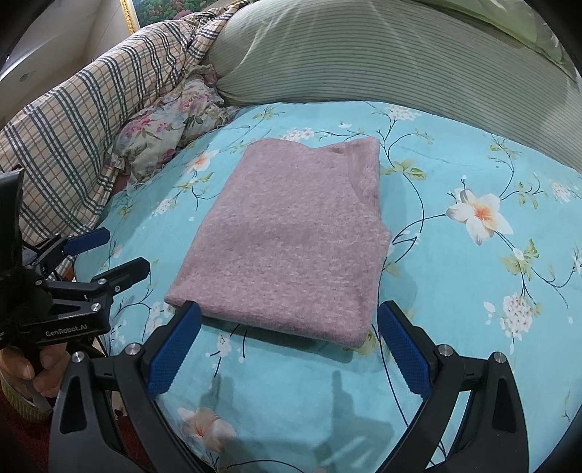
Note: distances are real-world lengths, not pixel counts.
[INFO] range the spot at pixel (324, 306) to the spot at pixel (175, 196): 0.377 m
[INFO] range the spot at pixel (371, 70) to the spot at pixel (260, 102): 0.338 m
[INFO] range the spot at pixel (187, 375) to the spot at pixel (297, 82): 0.632 m
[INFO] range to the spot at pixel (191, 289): 0.223 m
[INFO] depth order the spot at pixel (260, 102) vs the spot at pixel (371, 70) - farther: the spot at pixel (260, 102)
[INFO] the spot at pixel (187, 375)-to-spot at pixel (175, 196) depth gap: 0.226 m
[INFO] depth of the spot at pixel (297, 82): 0.476 m
